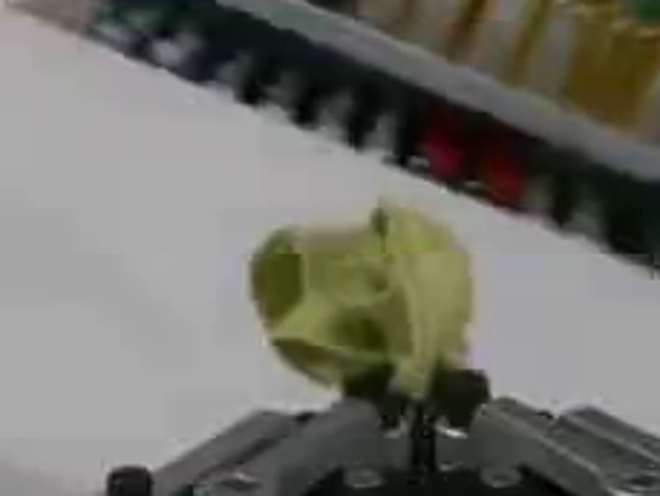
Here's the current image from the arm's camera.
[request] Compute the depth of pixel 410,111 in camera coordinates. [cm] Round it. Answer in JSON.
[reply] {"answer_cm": 130}
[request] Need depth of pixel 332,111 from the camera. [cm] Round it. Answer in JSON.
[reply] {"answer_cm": 126}
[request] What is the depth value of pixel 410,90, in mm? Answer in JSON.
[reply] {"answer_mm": 1318}
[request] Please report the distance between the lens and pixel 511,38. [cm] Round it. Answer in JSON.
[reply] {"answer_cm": 110}
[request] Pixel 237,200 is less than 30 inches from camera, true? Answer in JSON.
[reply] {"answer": true}
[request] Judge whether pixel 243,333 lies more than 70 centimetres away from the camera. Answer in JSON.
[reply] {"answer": false}
